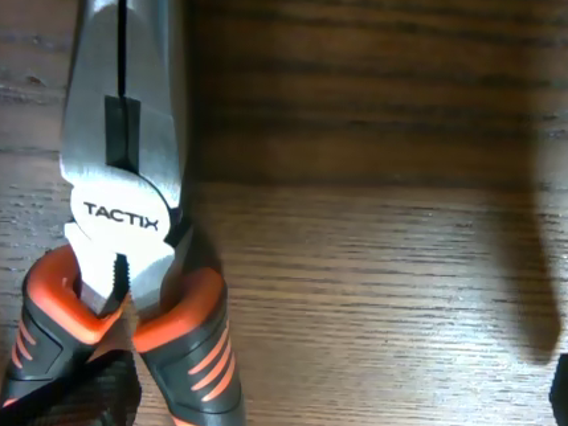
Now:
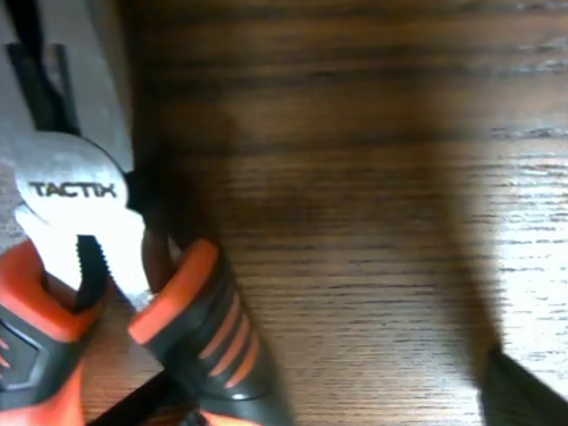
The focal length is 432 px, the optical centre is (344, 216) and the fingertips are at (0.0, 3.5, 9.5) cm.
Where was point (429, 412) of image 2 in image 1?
[418, 422]
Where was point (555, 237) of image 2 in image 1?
[544, 276]
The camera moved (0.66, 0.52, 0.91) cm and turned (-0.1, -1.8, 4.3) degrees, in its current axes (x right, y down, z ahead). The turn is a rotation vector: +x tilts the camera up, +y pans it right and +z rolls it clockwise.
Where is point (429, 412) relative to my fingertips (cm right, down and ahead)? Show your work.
In image 1: (418, 422)
Lens distortion: small
Without the rotation = (418, 422) rotated by (0.1, 1.8, -4.3) degrees = (447, 416)
Shift in x = 447 − 429 = 18 px
Pixels from centre = 447 − 344 = 103 px
Depth = (focal length × move right − pixels from centre × move ahead) / shift = (432 × 0.66 − 103 × 0.91) / 18 = (285.12 − 93.73) / 18 = 191.39 / 18 = 10.6 cm
Right of the camera = (x − centre x) × depth / focal length = (429 − 344) × 10.6 / 432 = 2.1 cm
Down from the camera = (y − centre y) × depth / focal length = (412 − 216) × 10.6 / 432 = 4.8 cm
Offset = (right, down, depth) − fingertips = (2.1, 4.8, 10.6) − (0.0, 3.5, 9.5) = (2.1, 1.3, 1.1) cm
Between the fingers? maybe
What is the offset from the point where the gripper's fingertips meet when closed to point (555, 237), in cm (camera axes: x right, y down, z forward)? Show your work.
In image 1: (544, 276)
Lens distortion: small
Without the rotation = (544, 276) rotated by (0.1, 1.8, -4.3) degrees = (565, 260)
Shift in y = 260 − 237 = 23 px
Pixels from centre = 260 − 216 = 44 px
Depth = (focal length × move down − pixels from centre × move ahead) / shift = (432 × 0.52 − 44 × 0.91) / 23 = (224.64 − 40.04) / 23 = 184.6 / 23 = 8.0 cm
Right of the camera = (x − centre x) × depth / focal length = (555 − 344) × 8.0 / 432 = 3.9 cm
Down from the camera = (y − centre y) × depth / focal length = (237 − 216) × 8.0 / 432 = 0.4 cm
Offset = (right, down, depth) − fingertips = (3.9, 0.4, 8.0) − (0.0, 3.5, 9.5) = (3.9, -3.1, -1.5) cm
Between the fingers? no
